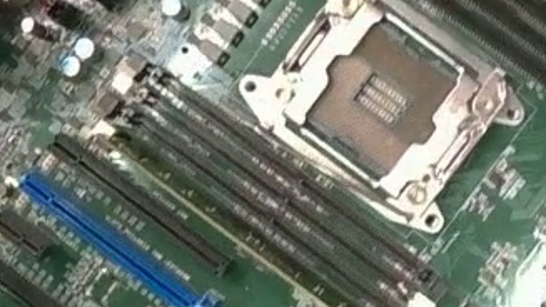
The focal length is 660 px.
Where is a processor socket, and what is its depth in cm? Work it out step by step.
Location: (376, 95)
Edges: (299, 40), (463, 158)
Apparent span = sqrt((463 - 299)^2 + (158 - 40)^2) = 202 px
Real span: about 8.4 cm
Depth = focal length * real span / apparent span = 660 * 8.4 / 202 = 27.4 cm
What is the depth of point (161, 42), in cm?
28.0
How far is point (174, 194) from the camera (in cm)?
27.2
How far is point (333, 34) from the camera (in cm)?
27.3
